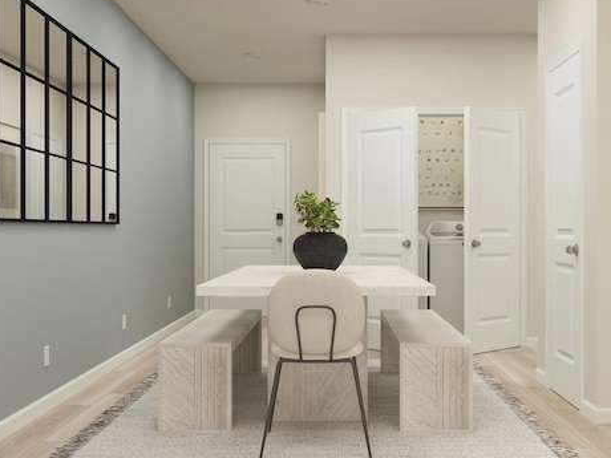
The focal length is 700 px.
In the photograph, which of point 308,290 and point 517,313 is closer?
point 308,290

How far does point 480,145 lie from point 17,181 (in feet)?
11.0

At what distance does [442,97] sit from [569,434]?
128 inches

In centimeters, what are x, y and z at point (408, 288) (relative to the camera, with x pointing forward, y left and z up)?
(293, -43, -25)

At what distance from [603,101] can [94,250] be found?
305cm

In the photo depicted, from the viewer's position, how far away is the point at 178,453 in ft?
9.32

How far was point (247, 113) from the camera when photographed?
7651 mm

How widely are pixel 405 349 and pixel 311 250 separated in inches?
29.7

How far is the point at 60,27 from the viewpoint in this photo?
3.87 metres

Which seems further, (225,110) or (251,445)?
(225,110)

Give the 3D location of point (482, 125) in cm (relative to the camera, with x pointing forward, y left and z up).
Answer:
(530, -136, 79)

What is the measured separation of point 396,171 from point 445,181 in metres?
1.44

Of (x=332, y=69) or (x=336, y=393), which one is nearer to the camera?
(x=336, y=393)

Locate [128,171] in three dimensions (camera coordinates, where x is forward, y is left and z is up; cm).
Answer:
(516, 129, 42)

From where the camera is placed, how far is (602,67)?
10.8 ft

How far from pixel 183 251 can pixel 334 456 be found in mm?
4548

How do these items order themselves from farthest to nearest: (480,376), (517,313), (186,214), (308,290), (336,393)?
(186,214) → (517,313) → (480,376) → (336,393) → (308,290)

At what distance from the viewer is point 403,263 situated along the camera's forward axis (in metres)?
5.38

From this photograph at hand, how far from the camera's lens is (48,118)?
367cm

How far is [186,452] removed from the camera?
285 cm

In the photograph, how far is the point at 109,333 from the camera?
4703mm

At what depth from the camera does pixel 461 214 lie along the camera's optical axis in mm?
6697

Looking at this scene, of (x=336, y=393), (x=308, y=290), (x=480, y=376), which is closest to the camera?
(x=308, y=290)
